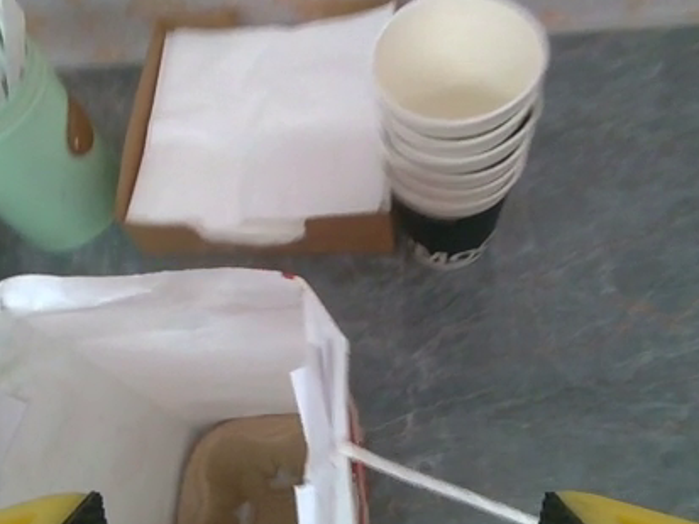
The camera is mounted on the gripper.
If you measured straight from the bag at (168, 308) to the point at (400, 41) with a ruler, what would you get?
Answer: 19.6 centimetres.
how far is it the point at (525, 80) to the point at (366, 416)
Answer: 24.3 centimetres.
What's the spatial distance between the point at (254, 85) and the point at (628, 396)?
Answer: 36.7 centimetres.
